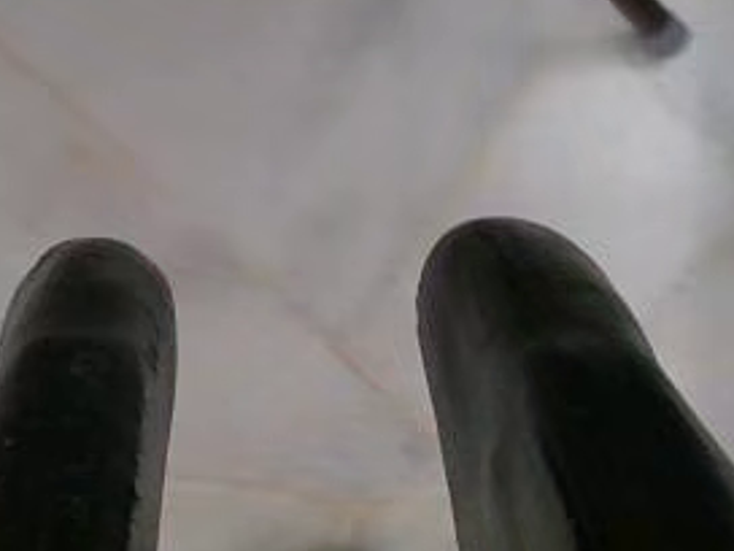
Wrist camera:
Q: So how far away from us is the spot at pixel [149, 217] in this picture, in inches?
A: Approximately 26 in.
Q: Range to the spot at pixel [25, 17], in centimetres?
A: Maybe 66 cm.
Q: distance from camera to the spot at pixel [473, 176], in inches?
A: 27 in or so.
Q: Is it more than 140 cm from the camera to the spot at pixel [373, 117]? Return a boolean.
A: false
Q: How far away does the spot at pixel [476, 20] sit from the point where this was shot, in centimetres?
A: It's roughly 70 cm from the lens.
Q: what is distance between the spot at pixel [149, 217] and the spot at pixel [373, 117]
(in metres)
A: Around 0.15 m.
